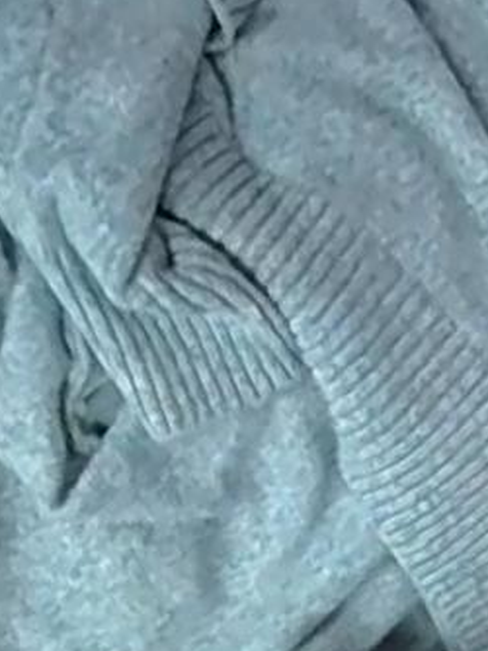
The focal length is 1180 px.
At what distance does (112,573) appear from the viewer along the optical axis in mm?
428

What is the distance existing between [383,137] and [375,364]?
8.2 cm

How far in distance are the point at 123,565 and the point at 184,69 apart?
176 millimetres

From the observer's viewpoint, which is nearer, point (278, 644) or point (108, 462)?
point (108, 462)

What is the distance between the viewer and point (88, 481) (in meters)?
0.403

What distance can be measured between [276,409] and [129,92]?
0.118m

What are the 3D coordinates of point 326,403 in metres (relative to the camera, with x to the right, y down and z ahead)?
(0.029, 0.028, 0.417)

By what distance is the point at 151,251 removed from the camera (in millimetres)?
389

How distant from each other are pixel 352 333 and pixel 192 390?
0.193 ft

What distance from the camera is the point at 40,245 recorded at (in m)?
0.388

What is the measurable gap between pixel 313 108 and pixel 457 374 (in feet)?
0.352

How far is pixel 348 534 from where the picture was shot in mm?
446

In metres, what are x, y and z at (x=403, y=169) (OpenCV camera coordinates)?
(0.057, -0.055, 0.428)

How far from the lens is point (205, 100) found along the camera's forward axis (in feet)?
1.369

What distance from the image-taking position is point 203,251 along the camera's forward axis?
39.7 cm

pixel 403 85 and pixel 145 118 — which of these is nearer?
pixel 145 118

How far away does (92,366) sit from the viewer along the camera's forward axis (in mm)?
401

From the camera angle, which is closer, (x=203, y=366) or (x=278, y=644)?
(x=203, y=366)

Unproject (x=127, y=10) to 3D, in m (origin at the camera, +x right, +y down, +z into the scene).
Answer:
(-0.039, -0.104, 0.408)

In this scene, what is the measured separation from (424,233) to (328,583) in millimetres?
137

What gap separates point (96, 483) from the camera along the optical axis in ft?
1.323
